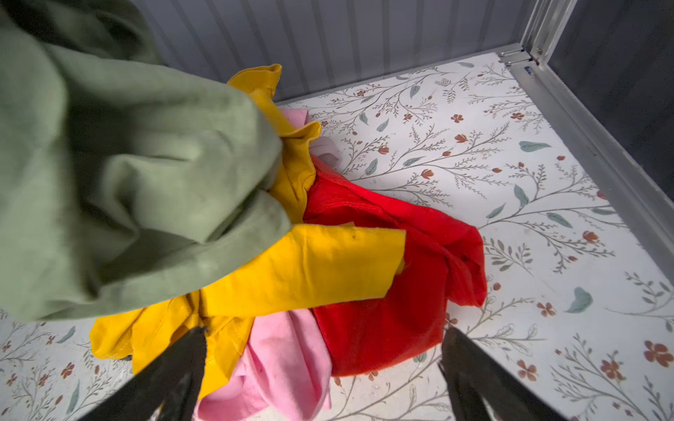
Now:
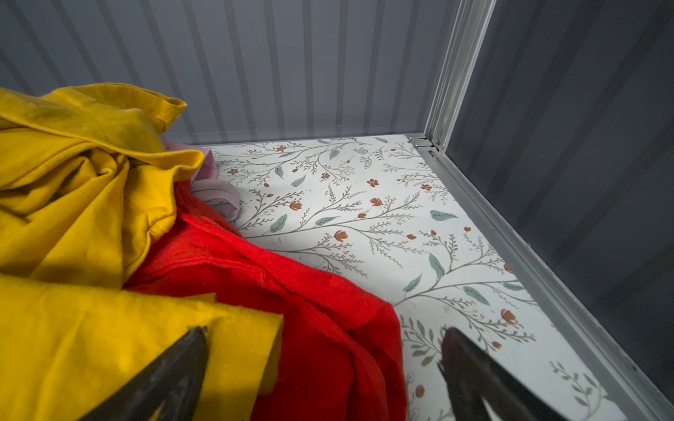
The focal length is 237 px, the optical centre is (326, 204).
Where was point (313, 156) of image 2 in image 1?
[393, 96]
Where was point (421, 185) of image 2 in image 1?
[512, 114]
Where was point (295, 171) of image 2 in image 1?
[378, 115]
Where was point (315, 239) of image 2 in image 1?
[404, 178]
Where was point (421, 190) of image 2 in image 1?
[511, 120]
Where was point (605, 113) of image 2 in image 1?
out of view
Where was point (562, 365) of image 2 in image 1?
[638, 275]
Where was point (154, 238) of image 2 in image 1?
[306, 190]
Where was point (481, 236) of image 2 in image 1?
[575, 164]
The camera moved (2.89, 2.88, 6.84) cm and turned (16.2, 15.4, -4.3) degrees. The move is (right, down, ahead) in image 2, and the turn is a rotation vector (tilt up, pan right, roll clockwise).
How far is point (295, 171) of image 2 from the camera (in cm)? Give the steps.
Match in image 1: (378, 115)
Lens distortion: small
Corrected for the turn = (378, 115) rotated by (-16.2, -15.4, 4.3) degrees = (316, 189)
Disparity in x = 316 − 295 = 21 px
Pixels from centre = 316 − 326 = -10 px
Depth = (focal length × move right − pixels from centre × move ahead) ÷ disparity = (237 × 2.89 − (-10) × 6.84) ÷ 21 = (684.93 − (-68.4)) ÷ 21 = 753.33 ÷ 21 = 35.9 cm
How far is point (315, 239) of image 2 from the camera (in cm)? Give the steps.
Match in image 1: (404, 178)
Lens distortion: small
Corrected for the turn = (404, 178) rotated by (-16.2, -15.4, 4.3) degrees = (337, 249)
Disparity in x = 337 − 315 = 22 px
Pixels from centre = 337 − 326 = 11 px
Depth = (focal length × move right − pixels from centre × move ahead) ÷ disparity = (237 × 2.89 − 11 × 6.84) ÷ 22 = (684.93 − 75.24) ÷ 22 = 609.69 ÷ 22 = 27.7 cm
